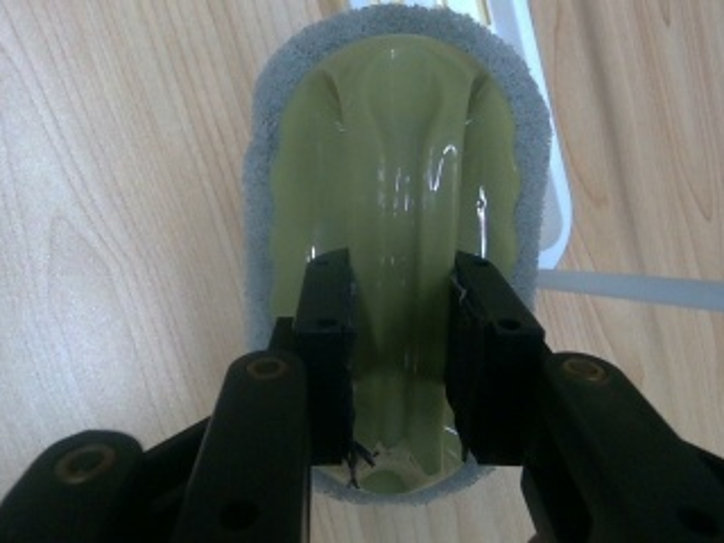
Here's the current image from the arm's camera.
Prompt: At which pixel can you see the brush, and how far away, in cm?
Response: <394, 204>, 9 centimeters

